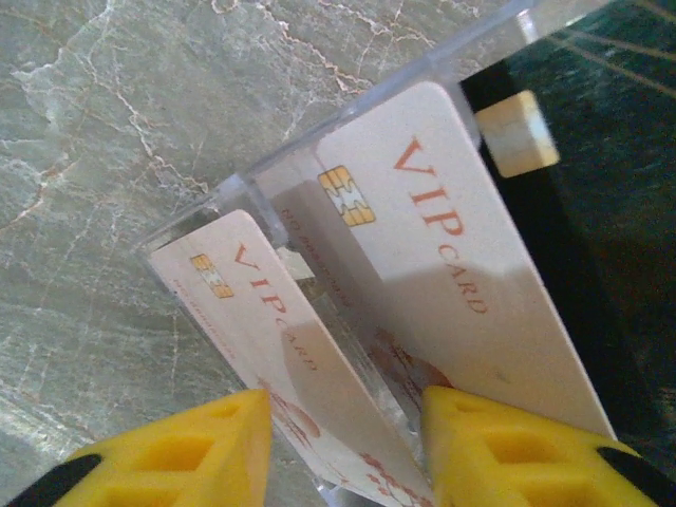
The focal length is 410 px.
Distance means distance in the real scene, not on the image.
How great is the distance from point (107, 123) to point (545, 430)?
11.8 centimetres

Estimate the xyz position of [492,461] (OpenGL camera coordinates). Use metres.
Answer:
(0.022, -0.032, -0.061)

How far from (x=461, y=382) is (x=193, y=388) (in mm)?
77

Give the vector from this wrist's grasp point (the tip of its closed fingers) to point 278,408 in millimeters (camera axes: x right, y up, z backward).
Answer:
(-18, -8, -20)

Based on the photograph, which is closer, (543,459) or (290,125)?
(543,459)

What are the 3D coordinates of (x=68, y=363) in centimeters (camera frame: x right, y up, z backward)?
(-7.3, -3.0, -10.8)

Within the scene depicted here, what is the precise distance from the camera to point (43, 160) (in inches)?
3.97

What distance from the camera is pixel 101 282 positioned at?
0.11 m

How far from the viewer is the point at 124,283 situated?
110 millimetres

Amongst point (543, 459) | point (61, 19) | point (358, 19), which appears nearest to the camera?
point (543, 459)

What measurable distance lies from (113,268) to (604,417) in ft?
0.37

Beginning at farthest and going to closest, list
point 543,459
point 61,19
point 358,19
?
point 358,19 → point 61,19 → point 543,459

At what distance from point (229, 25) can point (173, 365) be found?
9.4cm

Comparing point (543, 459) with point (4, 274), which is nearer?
point (543, 459)

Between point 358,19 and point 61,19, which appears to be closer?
point 61,19

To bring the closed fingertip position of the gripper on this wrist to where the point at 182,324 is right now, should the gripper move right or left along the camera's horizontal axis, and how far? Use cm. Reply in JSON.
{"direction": "left", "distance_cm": 4.5}

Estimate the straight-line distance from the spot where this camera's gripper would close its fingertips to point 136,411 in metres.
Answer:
0.06

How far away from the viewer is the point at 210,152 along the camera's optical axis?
11.2 centimetres

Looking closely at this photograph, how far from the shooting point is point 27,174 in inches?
3.95

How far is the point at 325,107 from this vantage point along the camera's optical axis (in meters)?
0.12

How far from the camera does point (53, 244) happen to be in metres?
0.10

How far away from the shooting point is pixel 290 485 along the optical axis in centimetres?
13.1

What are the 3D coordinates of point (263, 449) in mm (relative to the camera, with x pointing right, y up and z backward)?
(-17, -42, -86)

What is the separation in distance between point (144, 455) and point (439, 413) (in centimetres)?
5.2

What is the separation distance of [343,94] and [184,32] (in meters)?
0.04

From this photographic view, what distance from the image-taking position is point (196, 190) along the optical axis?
4.41 inches

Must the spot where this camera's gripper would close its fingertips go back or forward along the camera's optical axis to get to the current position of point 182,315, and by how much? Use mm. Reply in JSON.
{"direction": "forward", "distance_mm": 22}
